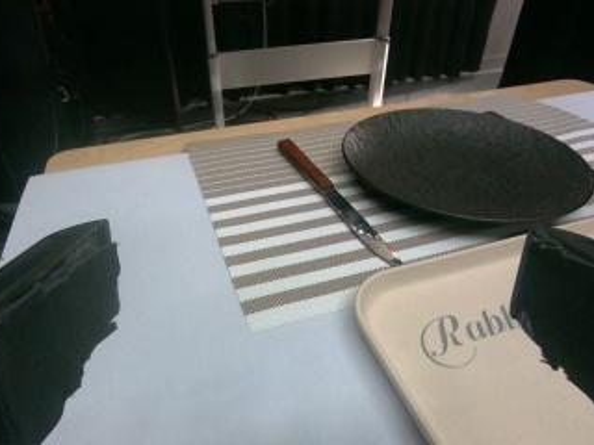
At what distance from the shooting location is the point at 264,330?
234 mm

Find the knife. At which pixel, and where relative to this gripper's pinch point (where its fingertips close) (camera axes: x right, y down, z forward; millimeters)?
(338, 199), offset (31, -27, 226)

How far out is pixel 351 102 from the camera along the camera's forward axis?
7.388 feet

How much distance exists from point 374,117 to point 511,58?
4.518 ft

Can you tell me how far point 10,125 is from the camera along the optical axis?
116.0 centimetres

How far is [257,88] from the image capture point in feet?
7.35

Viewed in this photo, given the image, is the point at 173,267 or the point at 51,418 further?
the point at 173,267

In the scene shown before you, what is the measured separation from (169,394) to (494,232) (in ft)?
0.82

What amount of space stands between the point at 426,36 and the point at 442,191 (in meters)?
2.35

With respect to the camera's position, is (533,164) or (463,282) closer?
(463,282)

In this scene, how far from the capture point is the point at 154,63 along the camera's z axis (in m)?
1.56

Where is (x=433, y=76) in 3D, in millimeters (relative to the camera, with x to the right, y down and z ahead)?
(842, -903, 2536)

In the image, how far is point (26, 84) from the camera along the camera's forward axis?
117.1cm

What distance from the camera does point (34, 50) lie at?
1.16 meters

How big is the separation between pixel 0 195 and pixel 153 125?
713mm

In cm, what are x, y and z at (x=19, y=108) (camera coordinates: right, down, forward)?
(-84.1, -34.6, 117.3)

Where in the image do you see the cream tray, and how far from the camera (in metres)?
(477, 369), 0.214 metres

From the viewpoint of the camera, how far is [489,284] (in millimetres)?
263
